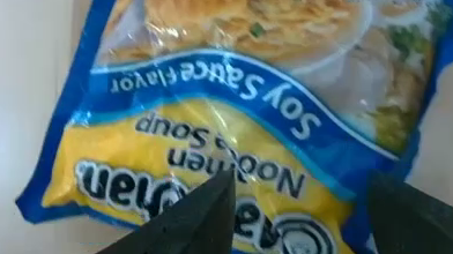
Which horizontal and vertical shift centers the end effector on the blue-and-yellow Maruchan noodle packet seen at <250, 72>?
1.6 cm left, 2.9 cm up
In the direction the gripper is pointing, how far off is the blue-and-yellow Maruchan noodle packet seen at <250, 72>?
2.1 cm
